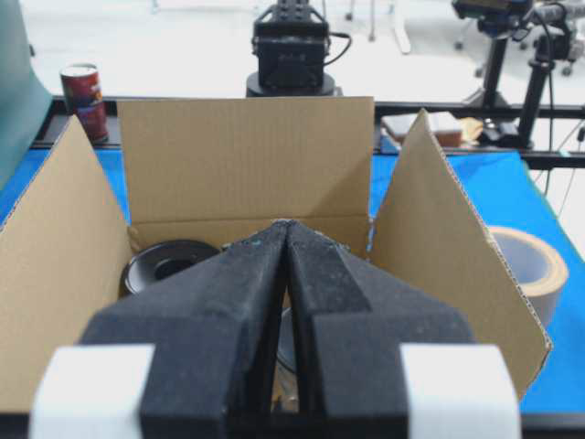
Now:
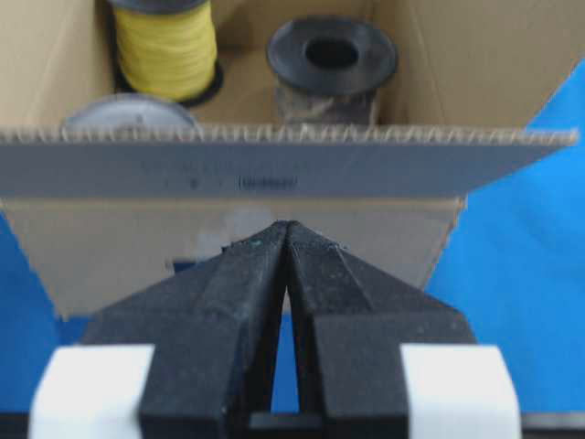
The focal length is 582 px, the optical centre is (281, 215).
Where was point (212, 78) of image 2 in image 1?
hidden
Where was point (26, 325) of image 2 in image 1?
out of view
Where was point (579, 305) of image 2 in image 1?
out of view
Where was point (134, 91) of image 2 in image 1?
hidden
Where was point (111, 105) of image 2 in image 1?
hidden
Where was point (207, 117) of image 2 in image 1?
hidden
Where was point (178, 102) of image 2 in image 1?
hidden
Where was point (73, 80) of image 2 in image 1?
hidden
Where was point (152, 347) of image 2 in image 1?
on the gripper
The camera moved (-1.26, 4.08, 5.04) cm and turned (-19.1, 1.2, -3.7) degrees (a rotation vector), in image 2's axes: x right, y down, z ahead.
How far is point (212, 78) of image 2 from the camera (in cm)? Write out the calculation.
In image 1: hidden, so can't triangulate
Depth by eye ≈ 44.9 cm
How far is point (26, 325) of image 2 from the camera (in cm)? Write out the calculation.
In image 1: out of view, so can't triangulate
Depth by eye ≈ 32.7 cm
